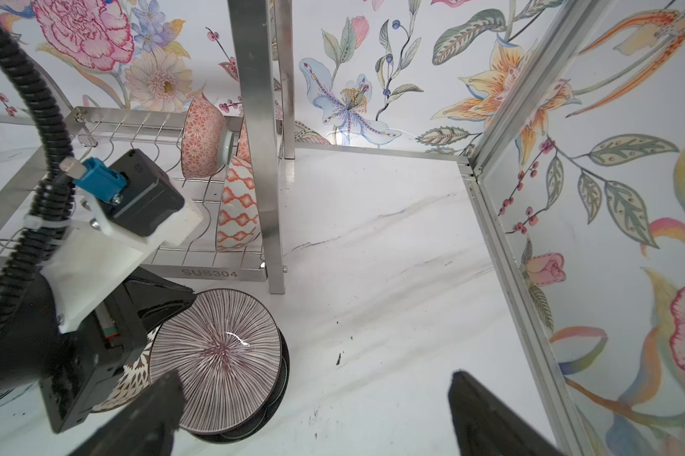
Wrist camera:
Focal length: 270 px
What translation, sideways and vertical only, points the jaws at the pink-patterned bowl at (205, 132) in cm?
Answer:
left by 14.5 centimeters, up by 3.1 centimeters
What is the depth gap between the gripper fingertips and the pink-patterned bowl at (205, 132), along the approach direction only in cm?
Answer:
33.5 centimeters
